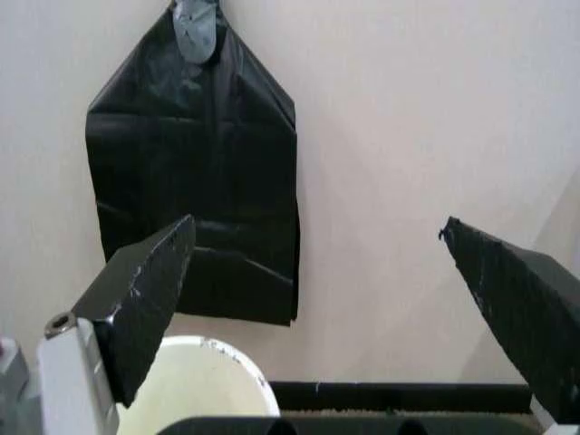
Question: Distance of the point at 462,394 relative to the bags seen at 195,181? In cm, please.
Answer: Approximately 60.7 centimetres

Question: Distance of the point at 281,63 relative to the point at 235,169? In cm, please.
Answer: Approximately 14.5 centimetres

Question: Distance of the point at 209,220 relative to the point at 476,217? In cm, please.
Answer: Approximately 44.3 centimetres

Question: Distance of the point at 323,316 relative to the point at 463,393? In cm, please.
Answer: Approximately 32.0 centimetres

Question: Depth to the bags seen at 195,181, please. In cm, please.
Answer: Approximately 42.7 centimetres

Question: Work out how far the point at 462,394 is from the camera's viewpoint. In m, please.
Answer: Approximately 0.596 metres

